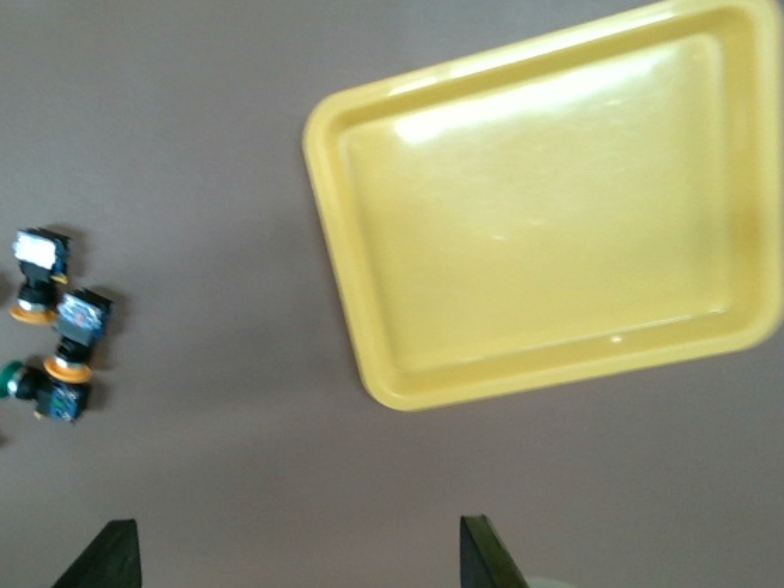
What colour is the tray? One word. Yellow
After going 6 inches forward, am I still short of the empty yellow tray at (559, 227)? yes
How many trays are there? There is one tray.
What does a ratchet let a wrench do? Turn a fastener without repositioning each stroke
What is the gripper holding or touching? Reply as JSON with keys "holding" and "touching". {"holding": null, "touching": null}
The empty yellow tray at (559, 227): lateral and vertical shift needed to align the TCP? 7.7 inches right; 4.3 inches up
